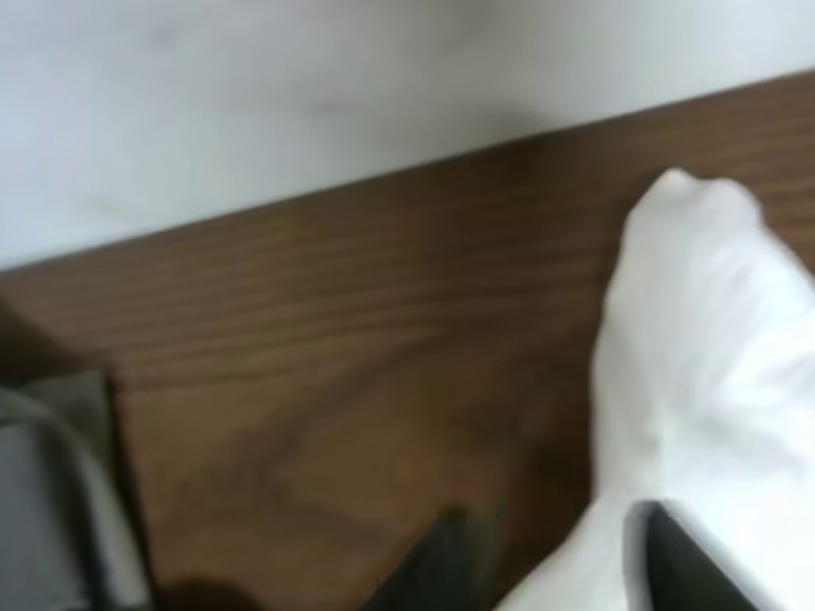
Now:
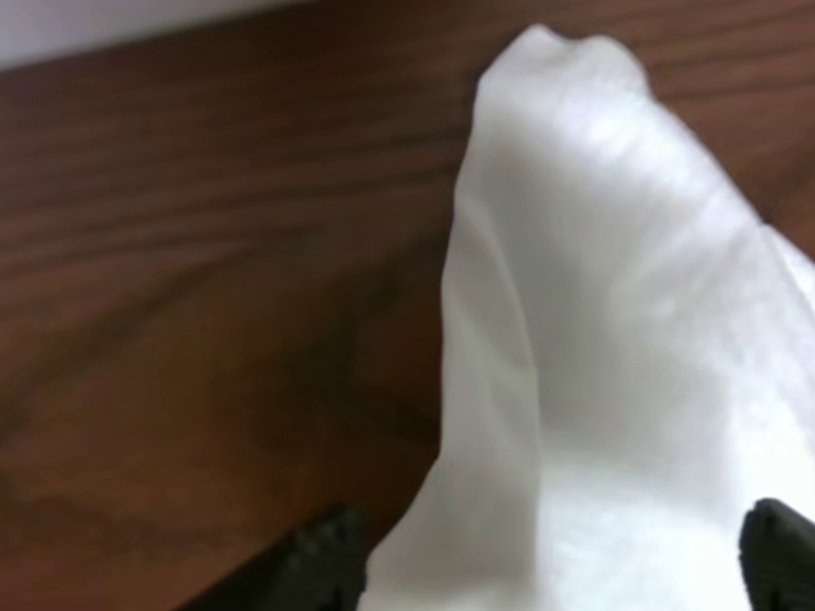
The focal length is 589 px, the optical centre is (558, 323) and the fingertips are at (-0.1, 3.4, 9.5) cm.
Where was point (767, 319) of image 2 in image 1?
out of view
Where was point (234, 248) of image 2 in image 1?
[435, 332]
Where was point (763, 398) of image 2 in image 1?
out of view
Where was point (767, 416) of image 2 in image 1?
out of view
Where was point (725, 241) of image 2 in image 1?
out of view
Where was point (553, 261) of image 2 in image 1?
[680, 357]
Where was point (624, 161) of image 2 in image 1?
[737, 281]
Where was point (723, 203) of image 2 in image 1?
out of view
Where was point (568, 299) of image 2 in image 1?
[690, 387]
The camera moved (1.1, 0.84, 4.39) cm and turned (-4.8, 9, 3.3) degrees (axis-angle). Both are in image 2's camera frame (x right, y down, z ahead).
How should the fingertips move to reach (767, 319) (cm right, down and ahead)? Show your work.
Same point in image 1: out of view, so can't triangulate
Depth by eye ~ 13.3 cm
Right of the camera = (x - centre x) * depth / focal length = (767 - 558) * 13.3 / 589 = 4.7 cm
Down from the camera = (y - centre y) * depth / focal length = (319 - 323) * 13.3 / 589 = -0.1 cm
From the fingertips = (right, down, depth) - fingertips = (4.7, -0.1, 13.3) - (-0.1, 3.4, 9.5) = (4.8, -3.5, 3.8) cm
Would closing now pinch that exact spot? no
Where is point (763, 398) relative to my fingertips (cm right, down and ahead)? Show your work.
Same point in image 1: out of view, so can't triangulate
Depth by eye ~ 13.3 cm
Right of the camera = (x - centre x) * depth / focal length = (763 - 558) * 13.3 / 589 = 4.6 cm
Down from the camera = (y - centre y) * depth / focal length = (398 - 323) * 13.3 / 589 = 1.7 cm
From the fingertips = (right, down, depth) - fingertips = (4.6, 1.7, 13.3) - (-0.1, 3.4, 9.5) = (4.7, -1.7, 3.8) cm
Would closing now pinch that exact spot? no
